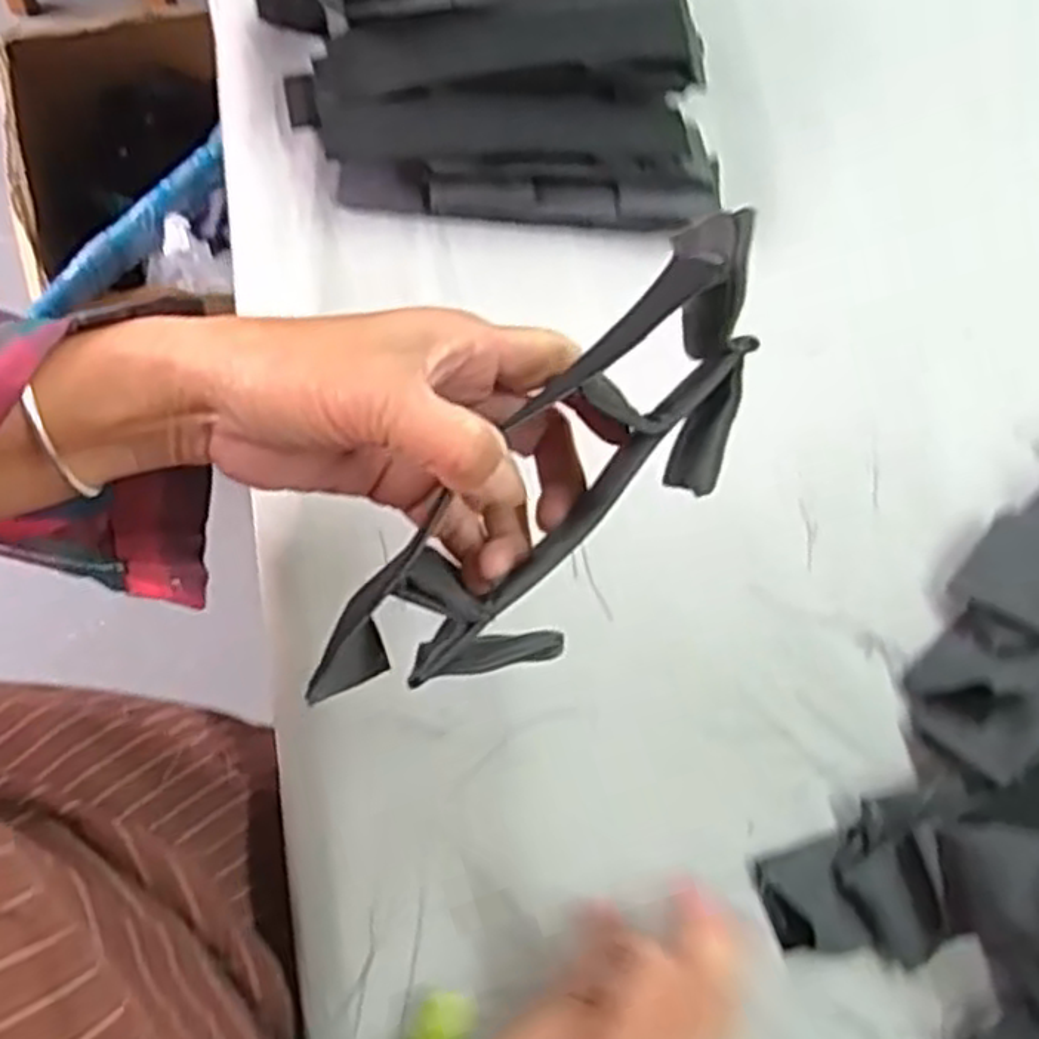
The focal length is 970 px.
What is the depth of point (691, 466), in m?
0.295
